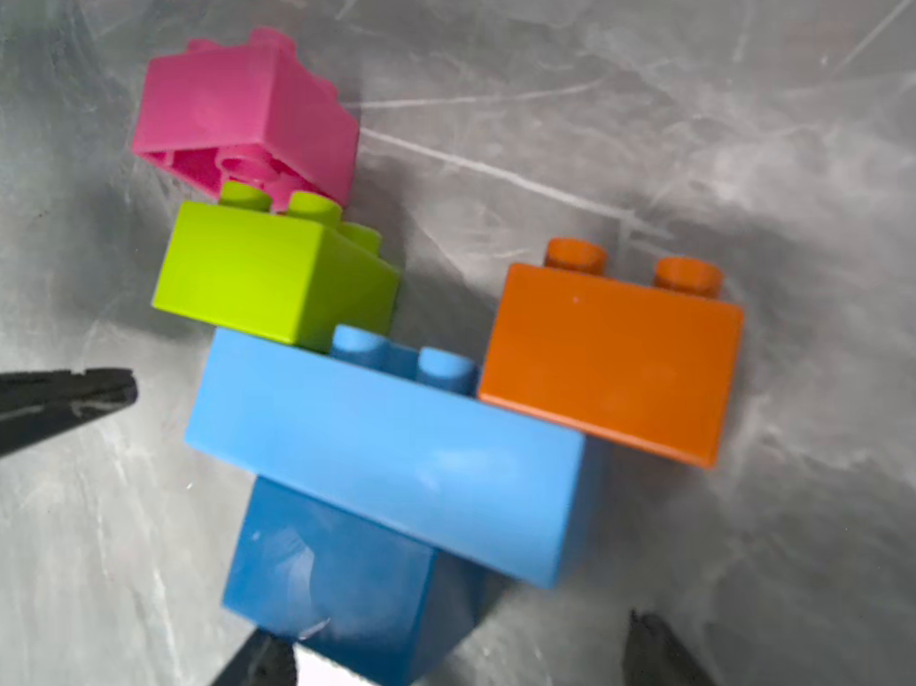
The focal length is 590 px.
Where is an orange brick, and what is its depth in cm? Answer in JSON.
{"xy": [607, 357], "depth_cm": 7.3}
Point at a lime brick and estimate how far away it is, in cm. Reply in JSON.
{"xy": [288, 275], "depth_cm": 9.0}
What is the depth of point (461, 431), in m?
0.075
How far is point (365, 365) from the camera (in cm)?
8.7
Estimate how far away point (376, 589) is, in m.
0.077
